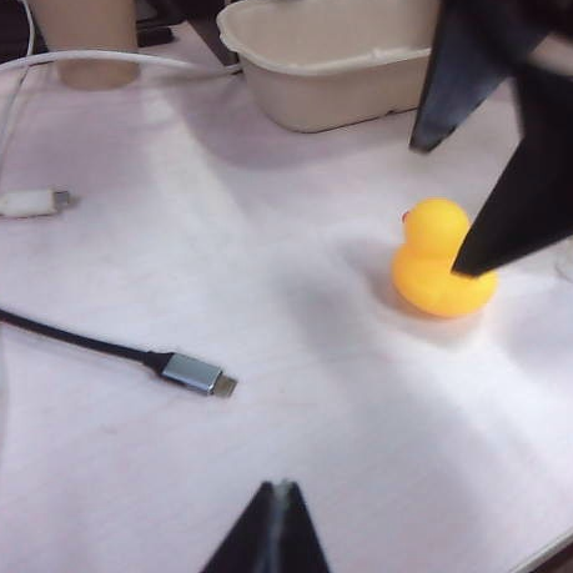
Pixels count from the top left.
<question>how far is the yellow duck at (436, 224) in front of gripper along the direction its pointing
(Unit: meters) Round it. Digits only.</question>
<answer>0.15</answer>
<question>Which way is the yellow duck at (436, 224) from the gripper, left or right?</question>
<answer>right</answer>
